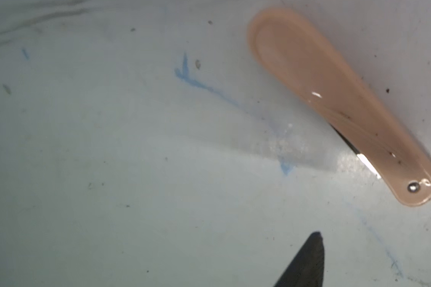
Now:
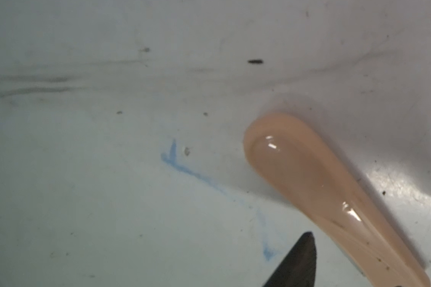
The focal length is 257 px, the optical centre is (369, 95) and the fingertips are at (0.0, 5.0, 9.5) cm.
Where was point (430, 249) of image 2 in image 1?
out of view
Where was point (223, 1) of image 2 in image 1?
out of view
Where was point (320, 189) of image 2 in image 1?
[324, 79]
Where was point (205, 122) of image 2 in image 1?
[210, 31]
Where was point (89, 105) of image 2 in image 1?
[104, 25]
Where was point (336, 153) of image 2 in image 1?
[336, 48]
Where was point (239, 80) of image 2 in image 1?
out of view
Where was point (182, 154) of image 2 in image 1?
[193, 67]
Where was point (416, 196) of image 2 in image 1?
[420, 91]
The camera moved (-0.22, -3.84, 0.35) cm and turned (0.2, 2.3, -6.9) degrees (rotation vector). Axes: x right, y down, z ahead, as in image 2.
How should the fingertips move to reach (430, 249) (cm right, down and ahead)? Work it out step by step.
Same point in image 1: out of view, so can't triangulate
Depth by eye ≈ 11.7 cm
Right of the camera ≈ 2.7 cm
Down from the camera ≈ 6.6 cm
Offset = (right, down, depth) - fingertips = (2.7, 6.6, 11.7) - (0.0, 5.0, 9.5) = (2.7, 1.6, 2.2) cm
Is that point where the fingertips would close? no
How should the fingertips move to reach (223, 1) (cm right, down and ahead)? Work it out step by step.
Same point in image 1: out of view, so can't triangulate
Depth by eye ≈ 7.9 cm
Right of the camera ≈ -4.5 cm
Down from the camera ≈ -2.7 cm
Offset = (right, down, depth) - fingertips = (-4.5, -2.7, 7.9) - (0.0, 5.0, 9.5) = (-4.5, -7.7, -1.6) cm
Is that point where the fingertips would close? no
